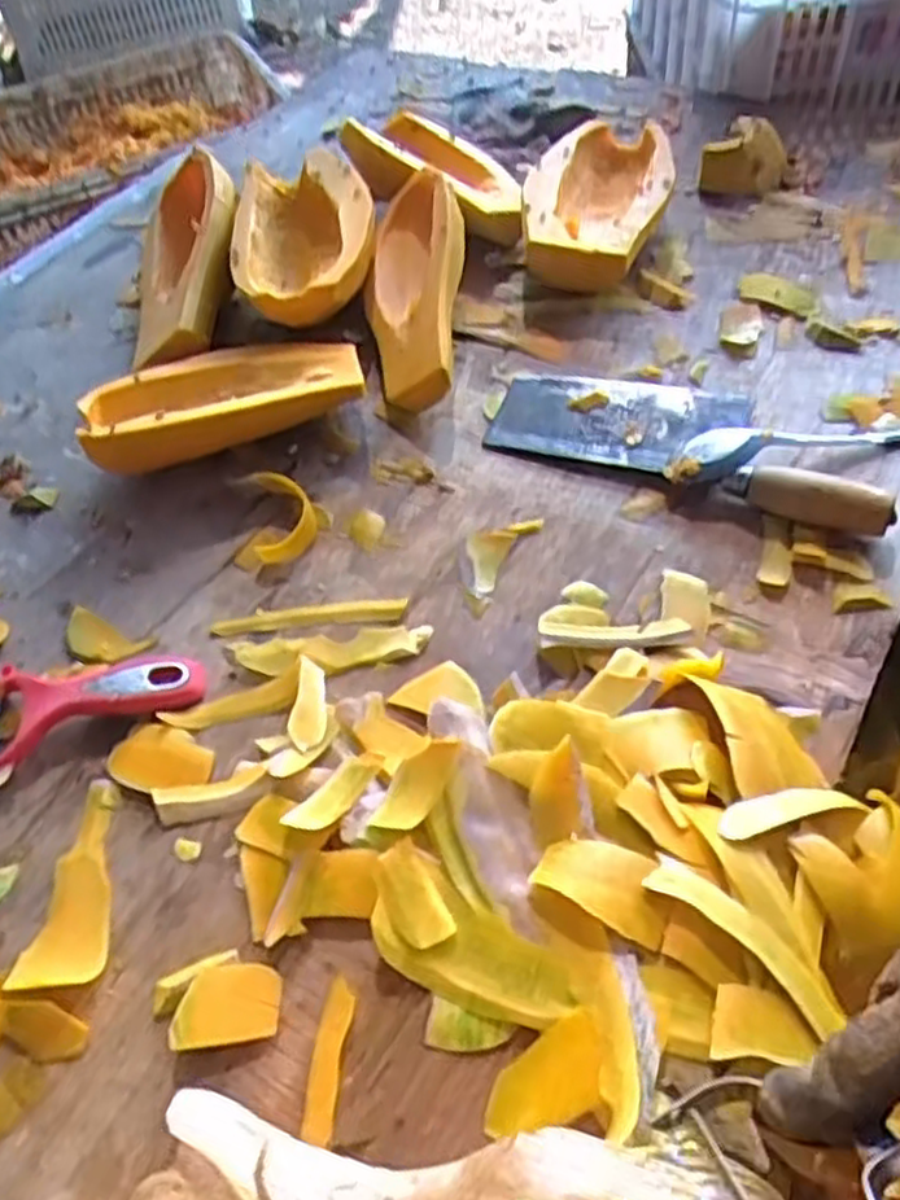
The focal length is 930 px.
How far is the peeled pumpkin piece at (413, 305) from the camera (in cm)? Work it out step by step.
Opposite edges: (427, 168), (403, 413)
Physical size ~ 18.2 cm
Size in pixels = sqrt((427 - 403)**2 + (413 - 168)**2) = 246 px
Depth = focal length * physical size / size in pixels = 930 * 18.2 / 246 = 68.8 cm
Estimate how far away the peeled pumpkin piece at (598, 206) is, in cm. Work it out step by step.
Opposite edges: (598, 119), (598, 293)
Physical size ~ 14.1 cm
Size in pixels = 293 - 119 = 174 px
Depth = focal length * physical size / size in pixels = 930 * 14.1 / 174 = 75.4 cm
